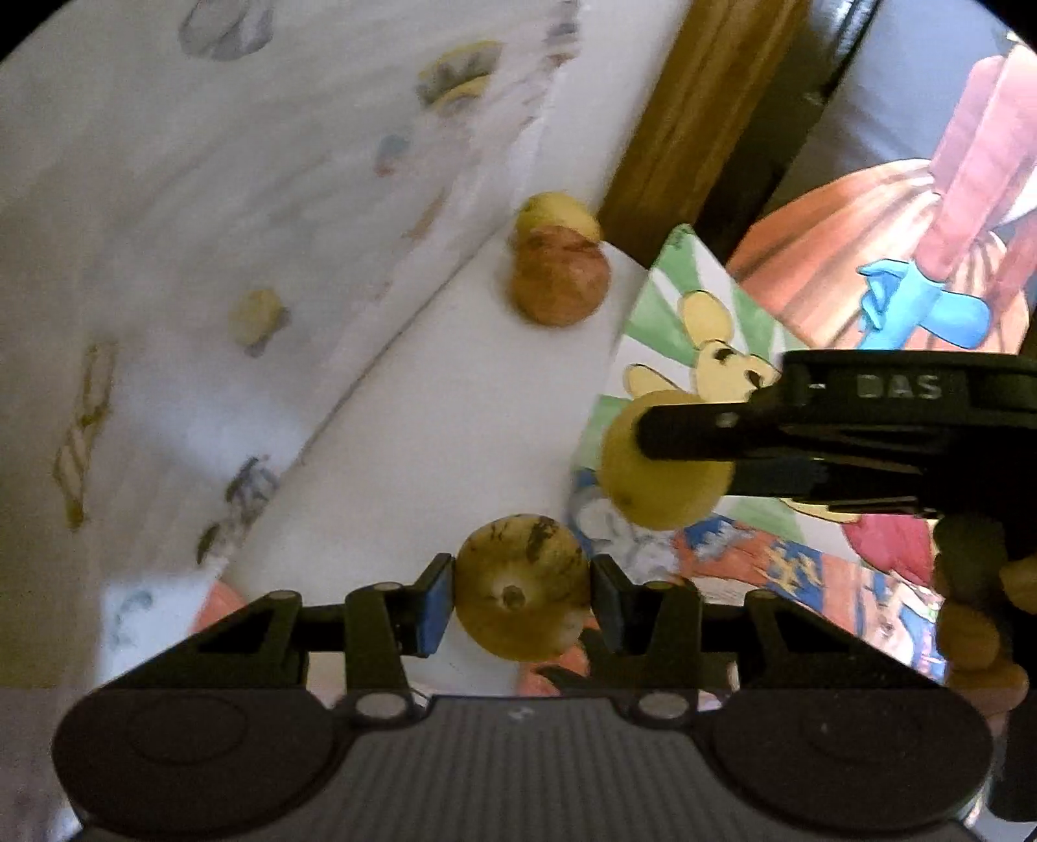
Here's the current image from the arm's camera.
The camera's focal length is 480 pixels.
Q: Find the real distance, not the image one, between the yellow-brown spotted apple @ (519,564) and the wooden post @ (700,111).
A: 0.336 metres
Q: Find the real distance, not the image one, between the white sheet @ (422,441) and the small yellow fruit @ (558,214).
A: 0.188 metres
Q: In this image, is the red-brown apple @ (558,285) narrower than 0.1 metres?
A: yep
Q: For the small yellow fruit and the yellow-brown spotted apple @ (519,564), which is farther from the camera?
A: the small yellow fruit
